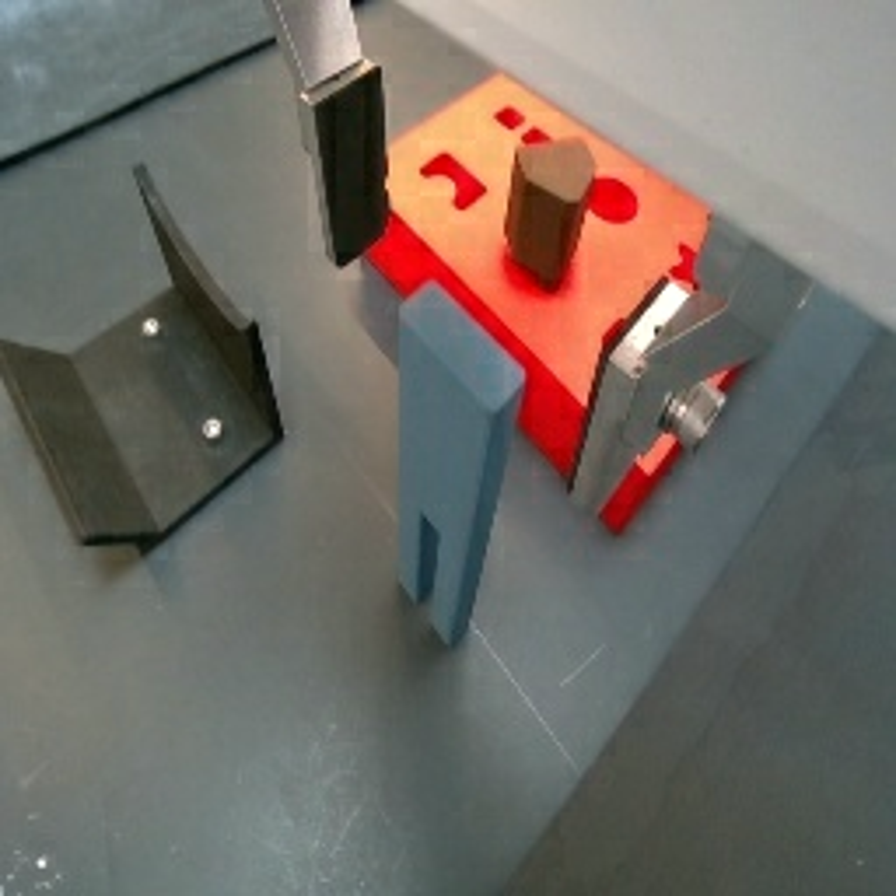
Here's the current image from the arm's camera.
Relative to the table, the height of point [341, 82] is 202 mm.
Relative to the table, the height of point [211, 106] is 0 mm.
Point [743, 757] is 48 mm above the table.
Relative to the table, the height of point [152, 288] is 0 mm.
